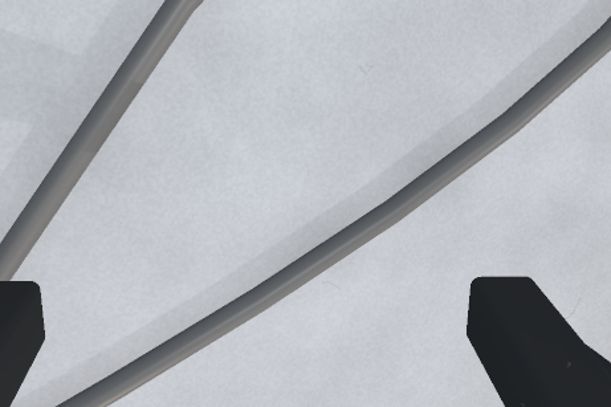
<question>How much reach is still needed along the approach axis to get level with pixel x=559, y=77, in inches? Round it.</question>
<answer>2 in</answer>
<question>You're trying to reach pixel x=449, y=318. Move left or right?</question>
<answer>Right</answer>
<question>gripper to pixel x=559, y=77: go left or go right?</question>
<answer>Right</answer>
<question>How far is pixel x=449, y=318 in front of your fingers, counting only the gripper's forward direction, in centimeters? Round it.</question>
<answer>4 cm</answer>
